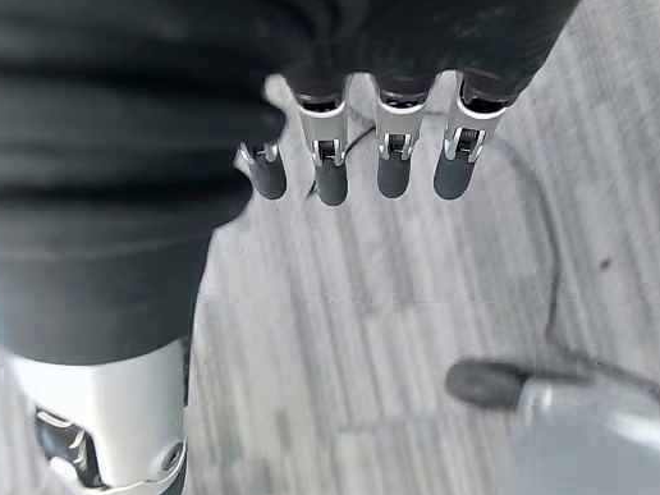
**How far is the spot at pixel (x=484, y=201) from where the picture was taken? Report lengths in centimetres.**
The spot at pixel (x=484, y=201) sits about 57.3 cm away.

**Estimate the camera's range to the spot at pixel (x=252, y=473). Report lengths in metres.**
I'd say 0.647 m.

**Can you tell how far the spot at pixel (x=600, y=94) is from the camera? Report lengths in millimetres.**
Around 545 mm.

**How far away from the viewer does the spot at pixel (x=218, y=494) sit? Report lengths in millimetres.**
Roughly 666 mm from the viewpoint.

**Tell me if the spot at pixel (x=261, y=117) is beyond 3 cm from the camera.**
Yes.

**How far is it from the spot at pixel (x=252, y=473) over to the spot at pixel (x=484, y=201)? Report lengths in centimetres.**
Around 56.1 cm, point to point.

